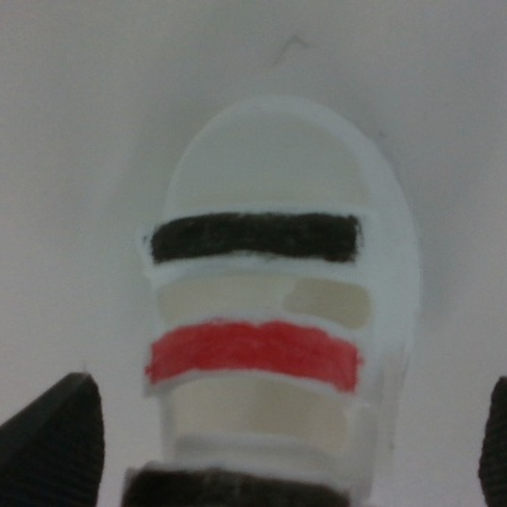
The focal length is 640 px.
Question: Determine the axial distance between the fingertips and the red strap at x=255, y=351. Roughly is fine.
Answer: 1 cm.

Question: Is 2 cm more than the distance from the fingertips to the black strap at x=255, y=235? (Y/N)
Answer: N

